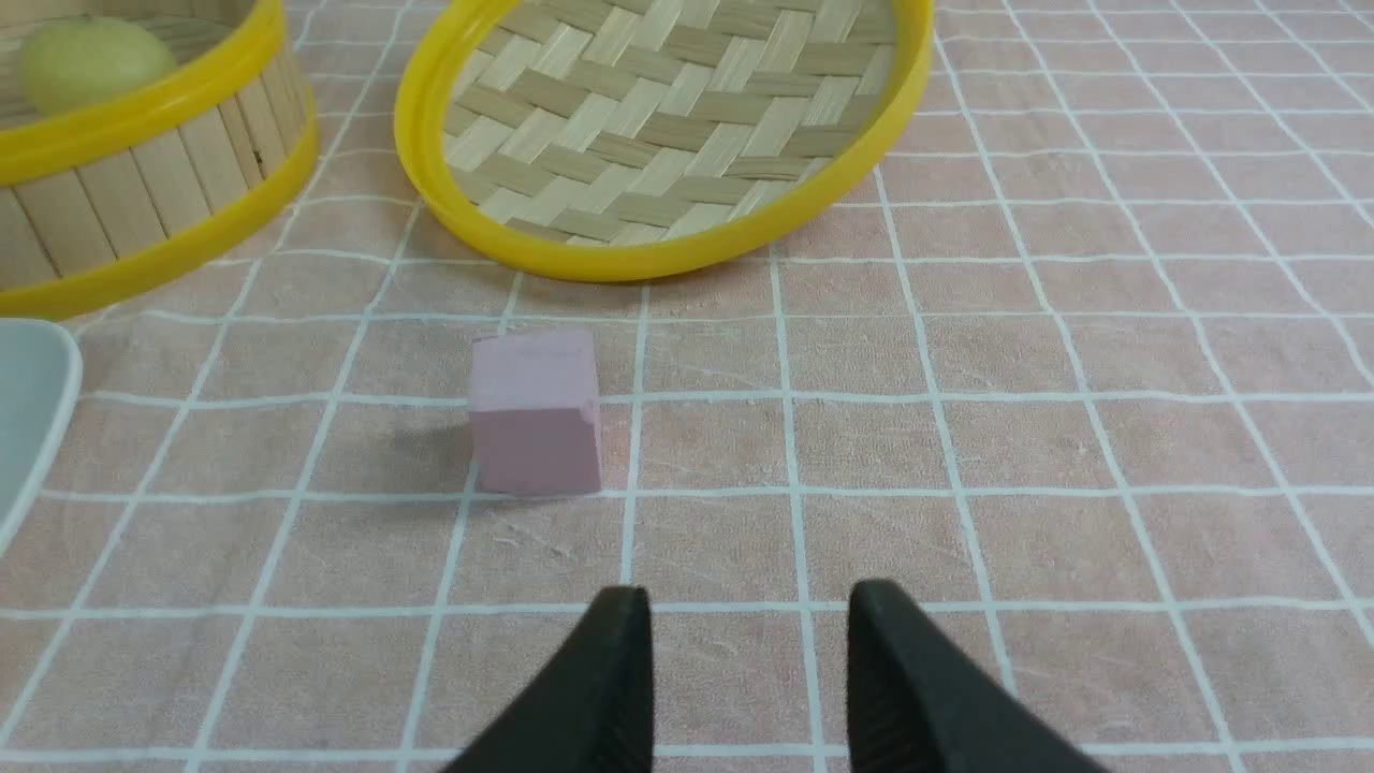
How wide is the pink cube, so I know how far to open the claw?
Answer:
It measures about 0.035 m.
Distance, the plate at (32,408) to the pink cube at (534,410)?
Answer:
My estimate is 0.161 m.
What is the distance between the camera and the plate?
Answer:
Depth: 0.297 m.
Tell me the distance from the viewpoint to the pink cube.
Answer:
Looks like 0.265 m.
